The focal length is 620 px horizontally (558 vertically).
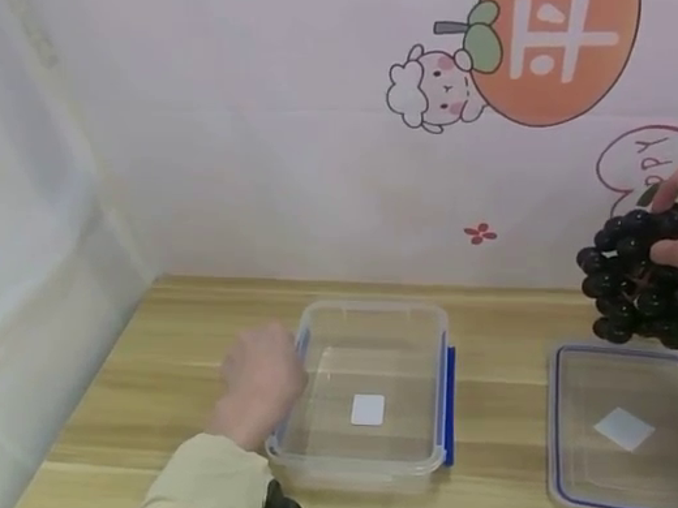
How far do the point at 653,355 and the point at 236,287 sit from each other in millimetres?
483

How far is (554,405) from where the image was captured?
1.837ft

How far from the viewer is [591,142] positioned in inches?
22.42

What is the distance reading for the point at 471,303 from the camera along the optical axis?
725 millimetres

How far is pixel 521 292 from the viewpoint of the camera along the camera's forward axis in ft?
2.356

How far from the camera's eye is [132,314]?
0.734m

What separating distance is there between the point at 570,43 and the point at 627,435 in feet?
1.215

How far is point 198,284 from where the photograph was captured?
2.559 ft

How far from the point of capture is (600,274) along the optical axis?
18.95 inches

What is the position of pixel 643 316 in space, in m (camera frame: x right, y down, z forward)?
(0.224, 0.051, 0.446)

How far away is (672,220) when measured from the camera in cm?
45.2

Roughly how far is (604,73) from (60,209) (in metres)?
0.513

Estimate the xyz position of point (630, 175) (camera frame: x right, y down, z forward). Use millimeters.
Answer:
(272, -79, 585)

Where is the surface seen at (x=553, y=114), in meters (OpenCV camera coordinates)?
(0.187, -0.132, 0.556)

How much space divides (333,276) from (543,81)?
1.127 feet

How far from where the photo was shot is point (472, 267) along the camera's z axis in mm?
710
